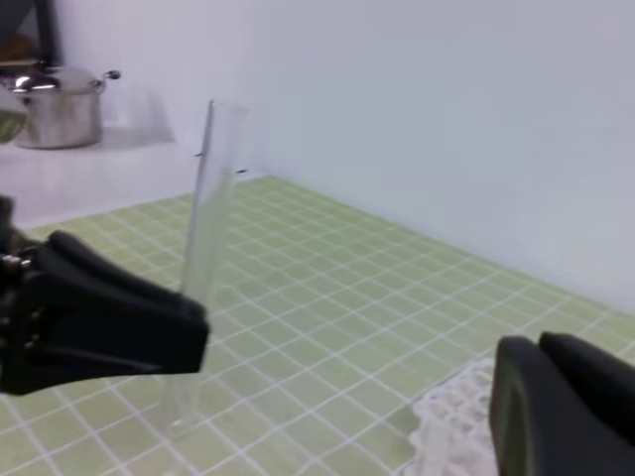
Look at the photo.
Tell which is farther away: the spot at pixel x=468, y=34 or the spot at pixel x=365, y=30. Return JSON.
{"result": "spot at pixel x=365, y=30"}
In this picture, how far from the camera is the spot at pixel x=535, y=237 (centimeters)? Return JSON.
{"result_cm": 80.0}
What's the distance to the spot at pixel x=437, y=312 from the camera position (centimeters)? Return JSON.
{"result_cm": 70.6}
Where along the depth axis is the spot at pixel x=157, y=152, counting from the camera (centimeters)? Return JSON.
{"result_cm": 131.7}
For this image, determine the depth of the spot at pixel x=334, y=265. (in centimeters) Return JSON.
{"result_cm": 80.9}
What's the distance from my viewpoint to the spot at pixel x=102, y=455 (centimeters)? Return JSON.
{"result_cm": 47.3}
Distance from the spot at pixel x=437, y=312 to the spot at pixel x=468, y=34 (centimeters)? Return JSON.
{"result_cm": 37.0}
